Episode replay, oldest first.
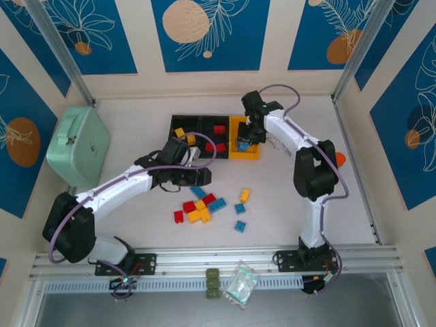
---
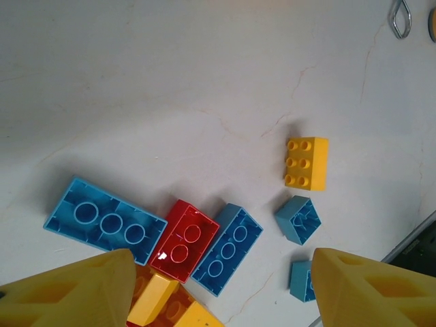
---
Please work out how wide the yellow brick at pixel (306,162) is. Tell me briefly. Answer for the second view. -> 1.5 inches, roughly.
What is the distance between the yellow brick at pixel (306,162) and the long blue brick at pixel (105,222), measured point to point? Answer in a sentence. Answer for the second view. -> I get 6.6 inches.
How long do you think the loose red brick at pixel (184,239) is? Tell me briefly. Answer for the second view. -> About 1.9 inches, I think.
